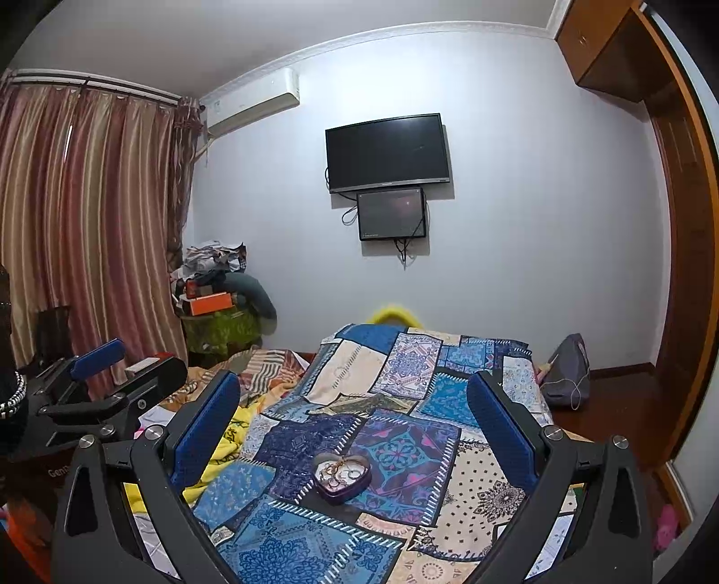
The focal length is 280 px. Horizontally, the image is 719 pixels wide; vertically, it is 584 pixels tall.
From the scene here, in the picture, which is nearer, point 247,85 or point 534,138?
point 534,138

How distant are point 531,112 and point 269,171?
1.823 metres

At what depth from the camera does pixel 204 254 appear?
5.708ft

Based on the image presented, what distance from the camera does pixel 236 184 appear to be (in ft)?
6.272

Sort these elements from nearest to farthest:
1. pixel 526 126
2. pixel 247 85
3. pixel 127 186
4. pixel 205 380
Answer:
1. pixel 205 380
2. pixel 526 126
3. pixel 127 186
4. pixel 247 85

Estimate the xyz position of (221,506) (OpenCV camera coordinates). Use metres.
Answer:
(-0.263, 0.426, 0.401)

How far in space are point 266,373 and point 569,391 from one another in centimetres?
157.7

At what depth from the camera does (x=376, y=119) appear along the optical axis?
4.686 ft

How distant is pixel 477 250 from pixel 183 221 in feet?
7.403

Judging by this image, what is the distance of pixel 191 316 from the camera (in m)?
1.654

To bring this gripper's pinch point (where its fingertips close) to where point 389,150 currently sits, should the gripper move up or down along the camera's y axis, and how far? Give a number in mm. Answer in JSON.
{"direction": "up", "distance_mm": 888}

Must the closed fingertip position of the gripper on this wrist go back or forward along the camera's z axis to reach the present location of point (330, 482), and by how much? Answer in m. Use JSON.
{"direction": "forward", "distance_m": 0.235}

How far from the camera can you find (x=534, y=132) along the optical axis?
117.2cm

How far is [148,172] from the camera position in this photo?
1561 millimetres

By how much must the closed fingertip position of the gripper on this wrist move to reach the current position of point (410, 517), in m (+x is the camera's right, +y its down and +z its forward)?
(0.089, 0.293, 0.182)

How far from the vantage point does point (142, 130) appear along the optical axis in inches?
55.57

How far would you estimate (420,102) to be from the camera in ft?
4.481

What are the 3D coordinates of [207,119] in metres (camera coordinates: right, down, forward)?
(-1.209, -1.503, 1.759)

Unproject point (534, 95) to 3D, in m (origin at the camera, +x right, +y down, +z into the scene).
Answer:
(1.153, -1.268, 1.093)

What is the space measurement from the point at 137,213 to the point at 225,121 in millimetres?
997

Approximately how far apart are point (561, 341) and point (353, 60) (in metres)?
2.338

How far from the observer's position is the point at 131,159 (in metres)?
1.378

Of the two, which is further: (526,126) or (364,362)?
(526,126)

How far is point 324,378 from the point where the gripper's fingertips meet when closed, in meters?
0.726

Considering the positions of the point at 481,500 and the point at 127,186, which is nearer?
the point at 481,500

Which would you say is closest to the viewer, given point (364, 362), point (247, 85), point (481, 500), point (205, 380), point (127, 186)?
point (481, 500)

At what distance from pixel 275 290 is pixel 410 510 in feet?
5.866
